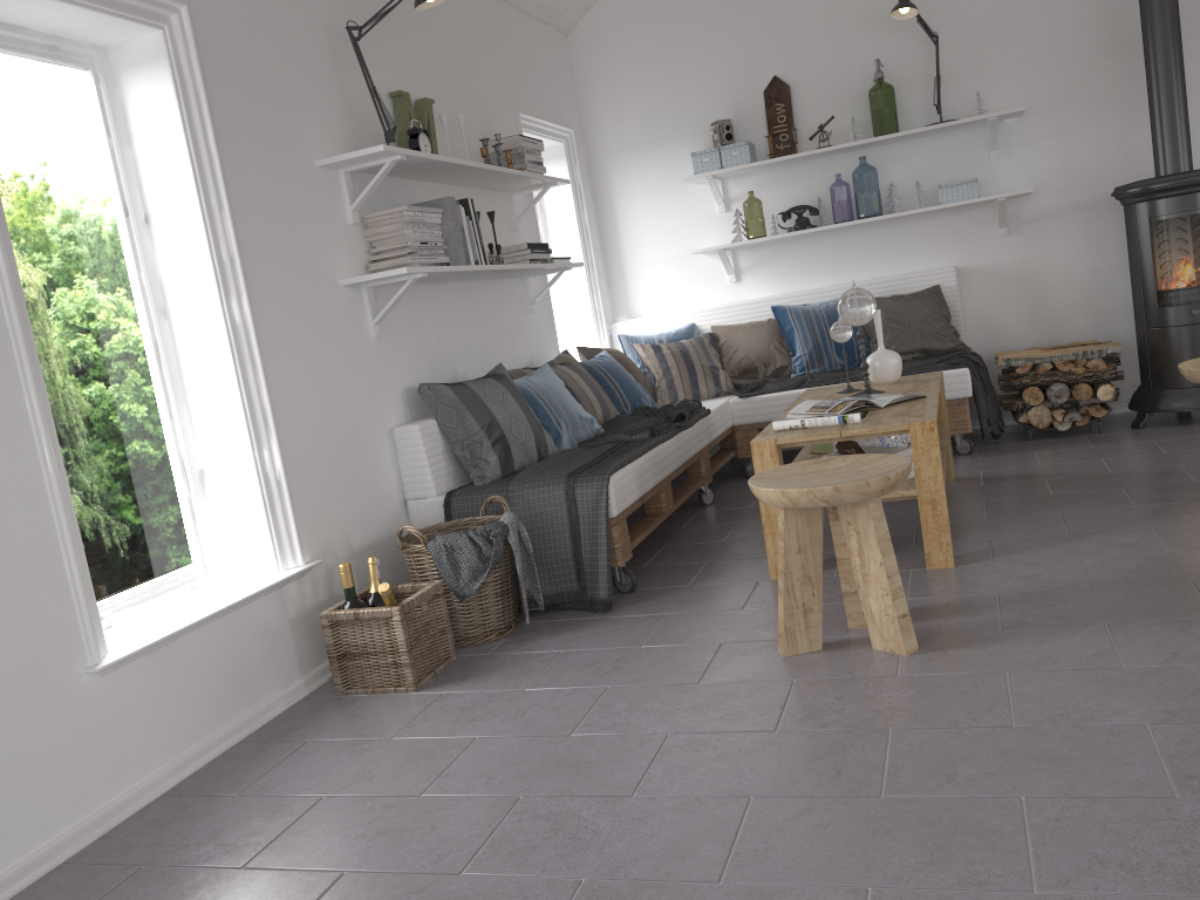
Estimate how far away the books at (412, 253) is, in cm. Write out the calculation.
Edge pixels: (376, 258), (447, 258)
Real span ≈ 27.0 cm
Span in pixels = 447 - 376 = 71 px
Focal length ≈ 1040 px
Depth = focal length × real span / span in pixels = 1040 × 27.0 / 71 = 395.5 cm
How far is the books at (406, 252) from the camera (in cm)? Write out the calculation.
Edge pixels: (368, 256), (444, 250)
Real span ≈ 29.0 cm
Span in pixels = √((444 - 368)² + (256 - 250)²) = 76 px
Depth = focal length × real span / span in pixels = 1040 × 29.0 / 76 = 396.8 cm
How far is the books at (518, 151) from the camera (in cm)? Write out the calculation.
Edge pixels: (498, 150), (542, 156)
Real span ≈ 20.9 cm
Span in pixels = √((542 - 498)² + (156 - 150)²) = 44 px
Depth = focal length × real span / span in pixels = 1040 × 20.9 / 44 = 494.0 cm
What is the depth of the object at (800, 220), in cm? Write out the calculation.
Edge pixels: (774, 220), (819, 214)
Real span ≈ 25.7 cm
Span in pixels = √((819 - 774)² + (220 - 214)²) = 45 px
Depth = focal length × real span / span in pixels = 1040 × 25.7 / 45 = 594.0 cm
